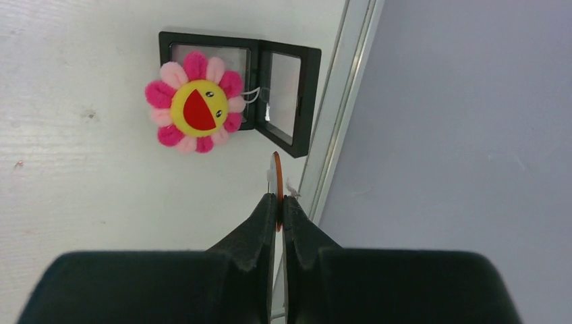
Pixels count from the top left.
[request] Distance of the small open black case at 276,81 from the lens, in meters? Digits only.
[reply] 0.233
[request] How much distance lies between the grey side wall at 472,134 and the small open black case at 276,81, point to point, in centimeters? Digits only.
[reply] 15.7
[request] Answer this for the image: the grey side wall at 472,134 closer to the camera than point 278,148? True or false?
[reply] true
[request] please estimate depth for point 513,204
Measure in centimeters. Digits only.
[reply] 19.8
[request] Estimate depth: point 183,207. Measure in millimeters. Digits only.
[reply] 255
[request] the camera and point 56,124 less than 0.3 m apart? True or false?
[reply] true
